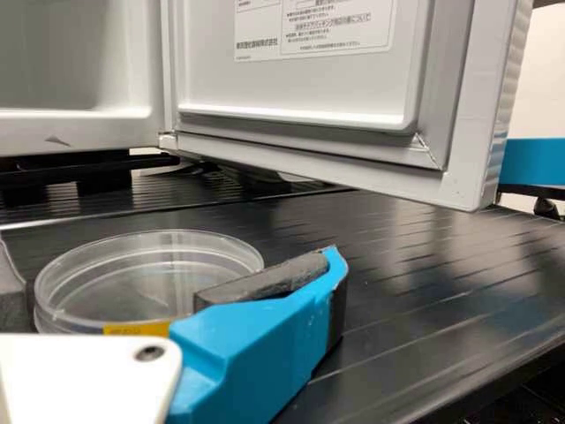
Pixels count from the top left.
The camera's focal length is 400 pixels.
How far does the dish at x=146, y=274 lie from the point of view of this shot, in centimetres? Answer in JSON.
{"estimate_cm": 19.3}
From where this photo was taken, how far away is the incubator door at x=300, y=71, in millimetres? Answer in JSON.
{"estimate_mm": 286}
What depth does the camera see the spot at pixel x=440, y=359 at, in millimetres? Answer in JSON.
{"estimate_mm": 152}
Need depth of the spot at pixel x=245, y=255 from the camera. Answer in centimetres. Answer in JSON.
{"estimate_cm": 20.4}
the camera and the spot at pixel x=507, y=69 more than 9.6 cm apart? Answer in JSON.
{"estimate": true}
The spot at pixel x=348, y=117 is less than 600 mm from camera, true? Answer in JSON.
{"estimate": true}
